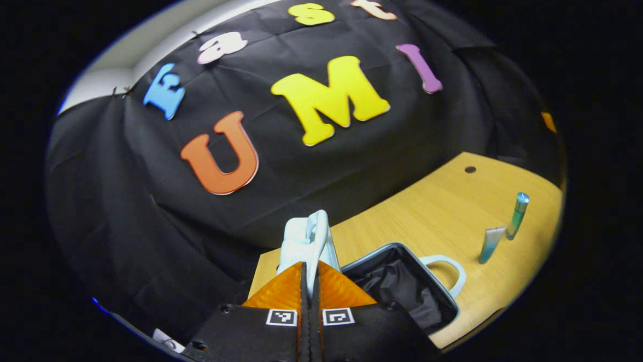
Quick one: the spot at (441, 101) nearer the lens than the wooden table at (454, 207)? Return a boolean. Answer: false
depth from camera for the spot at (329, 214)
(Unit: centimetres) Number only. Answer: 66.4
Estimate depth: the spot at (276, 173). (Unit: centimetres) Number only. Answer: 60.1
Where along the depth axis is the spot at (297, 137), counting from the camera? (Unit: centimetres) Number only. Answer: 57.8
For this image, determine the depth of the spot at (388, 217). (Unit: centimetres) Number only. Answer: 56.4
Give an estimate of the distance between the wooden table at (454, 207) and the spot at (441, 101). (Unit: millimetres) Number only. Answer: 542
